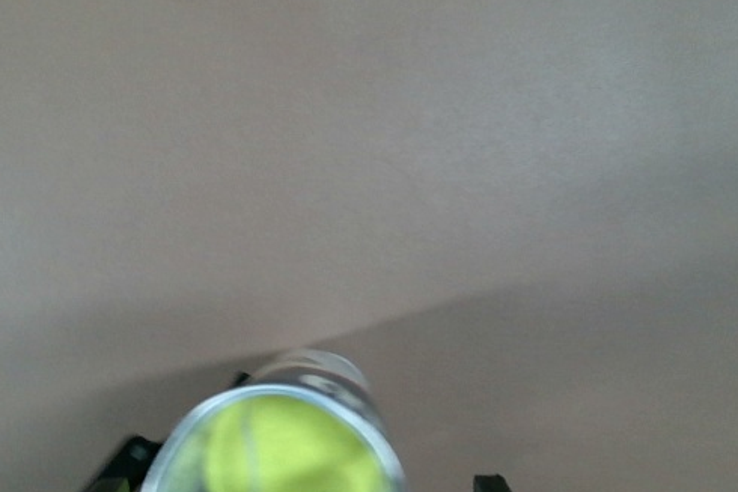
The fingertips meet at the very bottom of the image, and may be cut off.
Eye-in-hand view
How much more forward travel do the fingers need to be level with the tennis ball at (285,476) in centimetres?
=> 3.4 centimetres
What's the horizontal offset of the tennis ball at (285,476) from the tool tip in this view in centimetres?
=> left 0.8 centimetres
